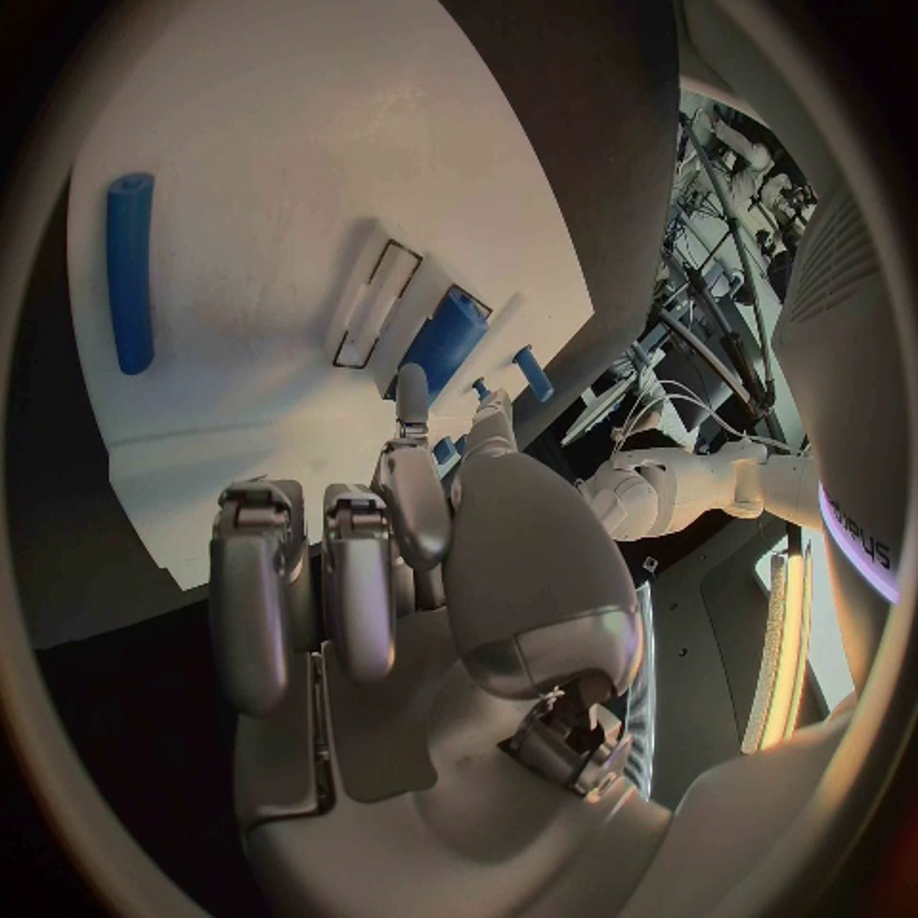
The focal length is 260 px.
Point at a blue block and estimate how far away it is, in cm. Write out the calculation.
Pixel: (444, 343)
Opposite edges: (422, 328), (464, 359)
Size in pixels = √((464 − 422)² + (359 − 328)²) = 52 px
Actual size ≈ 2.5 cm
Depth = focal length × actual size ÷ size in pixels = 260 × 2.5 ÷ 52 = 12.5 cm
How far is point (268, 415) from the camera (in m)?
0.12
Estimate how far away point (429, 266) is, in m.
0.10
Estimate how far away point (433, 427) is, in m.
0.25
